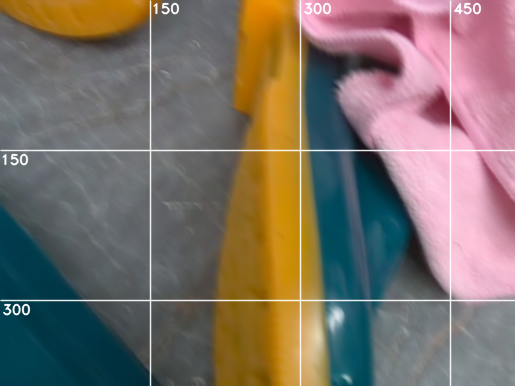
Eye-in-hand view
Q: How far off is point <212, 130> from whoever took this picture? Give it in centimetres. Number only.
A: 22.0
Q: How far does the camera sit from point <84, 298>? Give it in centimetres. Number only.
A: 17.7
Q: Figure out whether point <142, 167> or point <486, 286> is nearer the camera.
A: point <486, 286>
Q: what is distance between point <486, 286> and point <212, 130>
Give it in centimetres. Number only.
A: 15.3
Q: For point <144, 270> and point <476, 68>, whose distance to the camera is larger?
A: point <144, 270>
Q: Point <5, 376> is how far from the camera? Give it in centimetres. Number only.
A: 14.7
